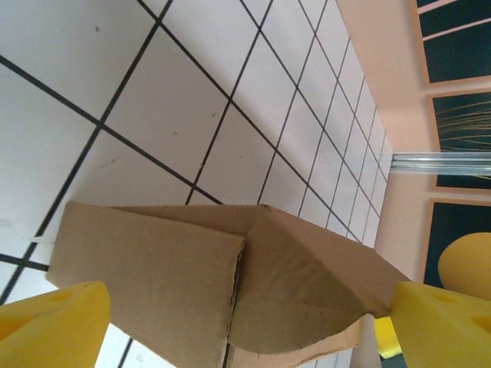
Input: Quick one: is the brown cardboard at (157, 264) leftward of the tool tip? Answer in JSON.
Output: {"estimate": true}
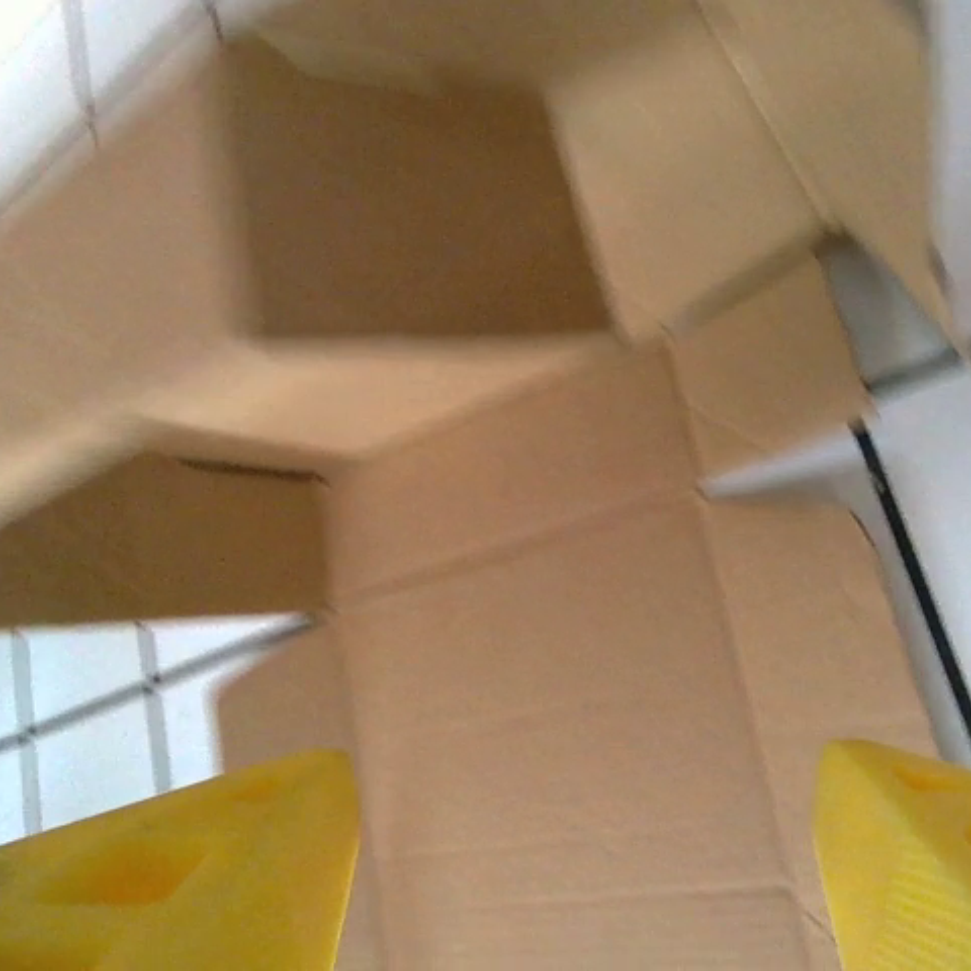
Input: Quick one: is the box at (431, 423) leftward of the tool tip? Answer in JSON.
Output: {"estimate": true}
